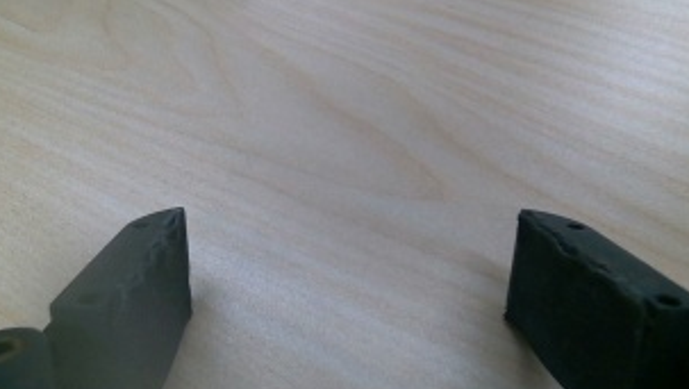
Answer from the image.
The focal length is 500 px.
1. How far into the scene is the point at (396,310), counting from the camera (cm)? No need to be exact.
About 11 cm
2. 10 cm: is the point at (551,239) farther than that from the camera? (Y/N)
N
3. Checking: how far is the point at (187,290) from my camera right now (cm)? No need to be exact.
About 10 cm
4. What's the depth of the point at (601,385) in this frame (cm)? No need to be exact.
About 7 cm
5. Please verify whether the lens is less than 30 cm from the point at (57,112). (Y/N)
Y
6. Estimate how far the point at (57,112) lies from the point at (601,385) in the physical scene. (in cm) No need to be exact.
About 14 cm
